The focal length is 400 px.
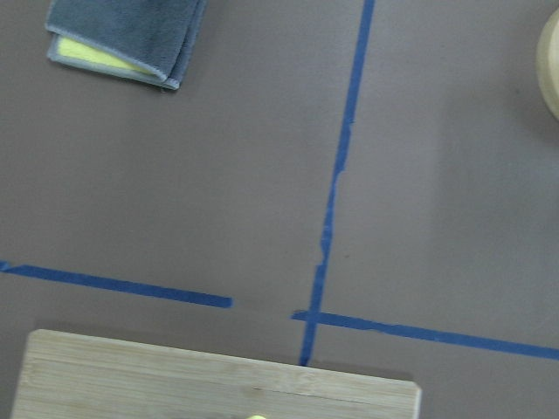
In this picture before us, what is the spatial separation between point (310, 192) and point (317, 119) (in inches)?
2.70

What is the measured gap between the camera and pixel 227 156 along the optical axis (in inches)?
14.47

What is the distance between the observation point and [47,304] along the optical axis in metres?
0.351

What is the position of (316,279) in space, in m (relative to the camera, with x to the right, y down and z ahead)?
(0.033, 0.065, 0.365)

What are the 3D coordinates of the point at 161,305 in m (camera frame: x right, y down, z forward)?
(-0.106, 0.086, 0.357)

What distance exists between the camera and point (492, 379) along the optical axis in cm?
36.8

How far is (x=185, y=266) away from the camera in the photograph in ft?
1.182

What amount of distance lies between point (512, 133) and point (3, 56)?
0.474 meters

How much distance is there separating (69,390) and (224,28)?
1.123 feet

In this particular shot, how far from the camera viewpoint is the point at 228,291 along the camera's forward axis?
0.361m

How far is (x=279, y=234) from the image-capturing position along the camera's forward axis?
366mm

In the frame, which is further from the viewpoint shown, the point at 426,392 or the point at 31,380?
the point at 426,392

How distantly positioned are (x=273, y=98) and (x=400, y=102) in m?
0.119

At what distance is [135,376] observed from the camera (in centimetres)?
33.6

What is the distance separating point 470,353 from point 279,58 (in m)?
0.324

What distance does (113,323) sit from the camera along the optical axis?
0.353m

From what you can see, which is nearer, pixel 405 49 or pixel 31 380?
pixel 31 380

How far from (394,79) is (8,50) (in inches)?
13.88

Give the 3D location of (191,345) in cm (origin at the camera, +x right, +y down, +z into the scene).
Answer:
(-7.8, 12.1, 35.6)

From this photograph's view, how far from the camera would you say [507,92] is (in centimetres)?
38.5
